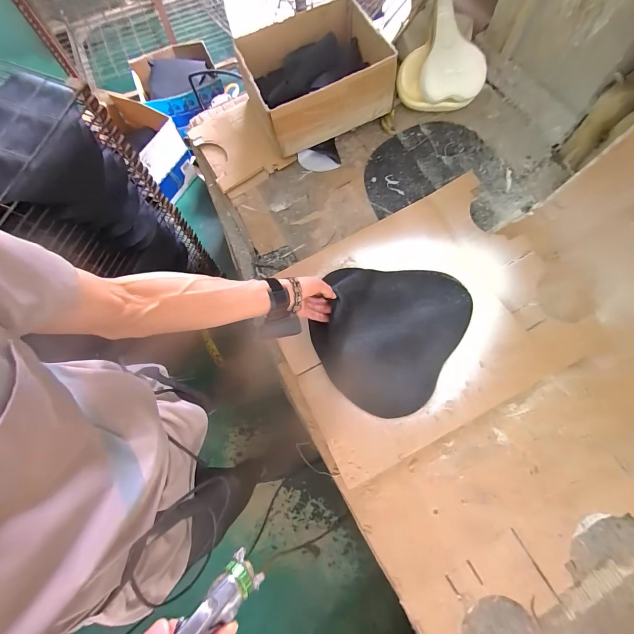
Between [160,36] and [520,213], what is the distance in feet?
8.128

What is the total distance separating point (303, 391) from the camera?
65.4 centimetres

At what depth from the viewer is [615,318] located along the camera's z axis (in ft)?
2.215

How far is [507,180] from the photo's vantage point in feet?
2.527

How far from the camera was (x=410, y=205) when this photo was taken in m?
0.753

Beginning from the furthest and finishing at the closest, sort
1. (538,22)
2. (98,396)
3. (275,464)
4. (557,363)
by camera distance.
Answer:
(275,464), (538,22), (557,363), (98,396)

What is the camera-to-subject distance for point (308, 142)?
0.781 m

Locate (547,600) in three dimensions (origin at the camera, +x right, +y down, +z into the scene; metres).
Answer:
(0.394, 0.485, 0.522)

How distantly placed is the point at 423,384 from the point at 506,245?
0.379 metres

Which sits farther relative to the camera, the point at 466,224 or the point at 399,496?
the point at 466,224

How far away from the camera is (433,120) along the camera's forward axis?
84.6 cm

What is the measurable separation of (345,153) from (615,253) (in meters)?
0.673

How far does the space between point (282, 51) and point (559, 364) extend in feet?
3.419

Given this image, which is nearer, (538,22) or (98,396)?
(98,396)

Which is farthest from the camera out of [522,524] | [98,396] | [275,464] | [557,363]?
[275,464]

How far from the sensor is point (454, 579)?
53.2cm

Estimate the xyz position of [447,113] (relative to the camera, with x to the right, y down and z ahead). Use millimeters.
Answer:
(358, -558, 835)

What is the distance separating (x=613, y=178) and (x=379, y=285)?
513 millimetres

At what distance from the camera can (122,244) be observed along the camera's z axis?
0.848m

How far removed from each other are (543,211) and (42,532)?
983 mm

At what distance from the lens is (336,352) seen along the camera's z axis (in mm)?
653

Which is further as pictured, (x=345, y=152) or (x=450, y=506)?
(x=345, y=152)

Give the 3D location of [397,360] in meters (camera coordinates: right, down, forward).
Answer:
(0.171, 0.093, 0.650)
